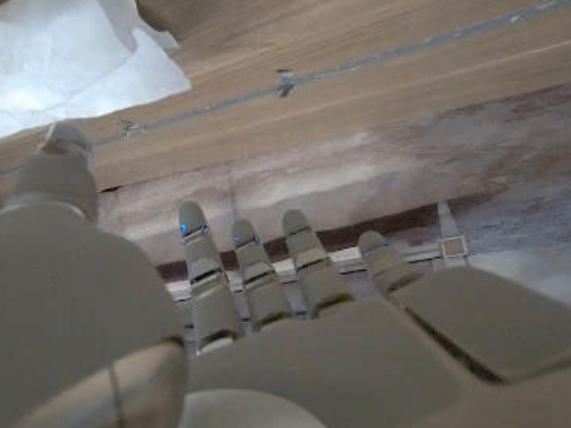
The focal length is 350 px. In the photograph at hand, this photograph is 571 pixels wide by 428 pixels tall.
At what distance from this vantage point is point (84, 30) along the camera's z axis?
0.485 ft

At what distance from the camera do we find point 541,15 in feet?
1.042

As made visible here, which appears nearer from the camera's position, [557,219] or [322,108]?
[322,108]

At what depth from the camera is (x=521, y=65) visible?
0.431 metres

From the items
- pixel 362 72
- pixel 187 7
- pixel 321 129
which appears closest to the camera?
pixel 187 7

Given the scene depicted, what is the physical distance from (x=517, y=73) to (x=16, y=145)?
552 mm

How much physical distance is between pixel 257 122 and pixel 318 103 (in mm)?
72

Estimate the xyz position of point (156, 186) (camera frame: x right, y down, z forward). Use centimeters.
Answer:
(-25.5, -5.0, 65.6)

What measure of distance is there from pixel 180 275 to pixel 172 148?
0.836 feet

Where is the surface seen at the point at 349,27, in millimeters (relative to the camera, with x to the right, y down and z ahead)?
(40, -116, 264)

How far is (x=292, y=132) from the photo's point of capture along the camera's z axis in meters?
0.513

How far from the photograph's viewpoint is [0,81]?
15.9 centimetres

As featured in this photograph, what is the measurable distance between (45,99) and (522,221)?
21.75 inches

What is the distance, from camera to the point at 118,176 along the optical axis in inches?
22.47

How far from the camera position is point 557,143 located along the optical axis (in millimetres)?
535

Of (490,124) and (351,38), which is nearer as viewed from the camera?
(351,38)

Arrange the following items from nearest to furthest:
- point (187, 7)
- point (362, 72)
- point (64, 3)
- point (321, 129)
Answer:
point (64, 3) → point (187, 7) → point (362, 72) → point (321, 129)

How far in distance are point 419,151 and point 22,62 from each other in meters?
0.516

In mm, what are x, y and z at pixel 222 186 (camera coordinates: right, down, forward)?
(-117, -45, 628)

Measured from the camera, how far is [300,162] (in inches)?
23.67

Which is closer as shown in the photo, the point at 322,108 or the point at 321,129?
the point at 322,108

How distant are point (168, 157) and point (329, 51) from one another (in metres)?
0.309

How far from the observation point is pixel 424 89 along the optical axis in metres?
0.446
